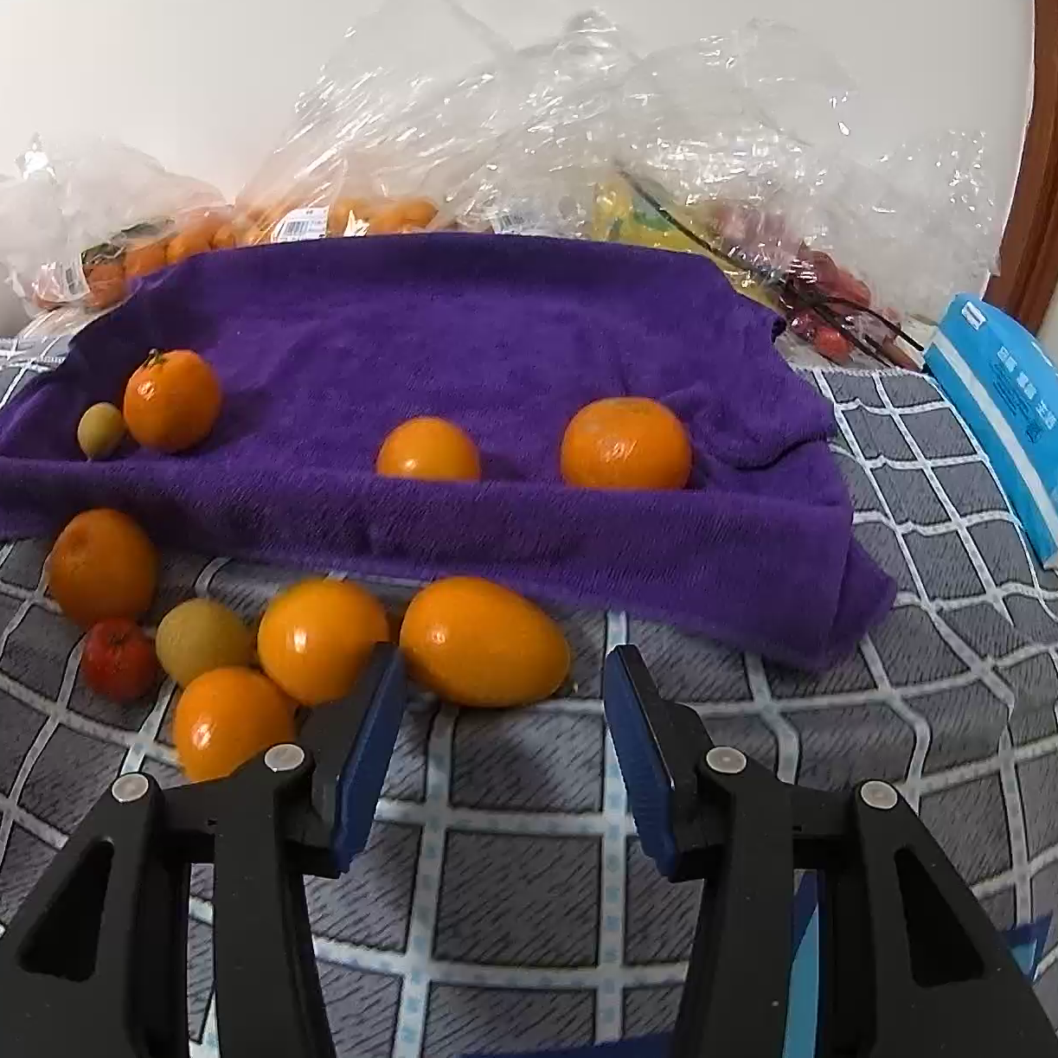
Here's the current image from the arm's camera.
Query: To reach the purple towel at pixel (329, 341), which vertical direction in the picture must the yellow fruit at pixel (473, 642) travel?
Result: up
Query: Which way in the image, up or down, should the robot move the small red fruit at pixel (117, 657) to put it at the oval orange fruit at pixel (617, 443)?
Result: up
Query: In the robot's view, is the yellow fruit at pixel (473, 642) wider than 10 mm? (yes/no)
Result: yes
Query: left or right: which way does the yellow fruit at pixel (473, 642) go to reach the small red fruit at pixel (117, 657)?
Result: left
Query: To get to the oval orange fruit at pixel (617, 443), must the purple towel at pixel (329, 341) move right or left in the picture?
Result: right
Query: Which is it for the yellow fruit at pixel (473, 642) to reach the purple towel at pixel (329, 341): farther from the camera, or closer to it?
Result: farther
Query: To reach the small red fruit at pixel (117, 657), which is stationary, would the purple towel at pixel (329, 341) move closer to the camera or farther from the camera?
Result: closer
